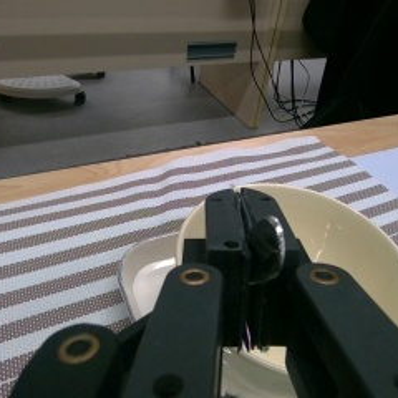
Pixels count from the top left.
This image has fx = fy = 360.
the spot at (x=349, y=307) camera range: 2.5 inches
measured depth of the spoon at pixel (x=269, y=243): 3.2 inches
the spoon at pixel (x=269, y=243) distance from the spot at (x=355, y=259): 6.1 inches
